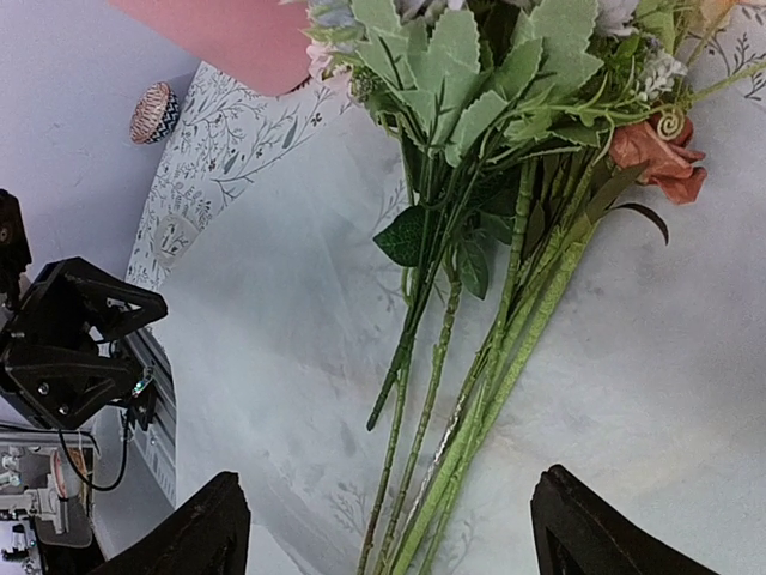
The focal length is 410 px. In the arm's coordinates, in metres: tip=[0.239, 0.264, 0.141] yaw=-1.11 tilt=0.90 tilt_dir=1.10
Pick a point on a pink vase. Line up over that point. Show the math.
Pink vase: at (254, 41)
Going straight down, the gripper lands at: (539, 429)
Offset right in the image ≈ -0.178 m
Offset up in the image ≈ 0.319 m
Image right, in the arm's axes = (cos(yaw), sin(yaw)) = (cos(-1.11), sin(-1.11)) = (0.445, -0.896)
Image up, in the arm's axes = (-sin(yaw), cos(yaw)) = (0.896, 0.445)
Move = offset right × image right + offset up × image up = -0.178 × (0.445, -0.896) + 0.319 × (0.896, 0.445) = (0.207, 0.301) m
Target = tip + move = (0.239, 0.264) + (0.207, 0.301) = (0.446, 0.565) m
Distance to move = √(0.207² + 0.301²) = 0.365 m
Lined up already (within 0.02 m)? 0.365 ≥ 0.02, so no
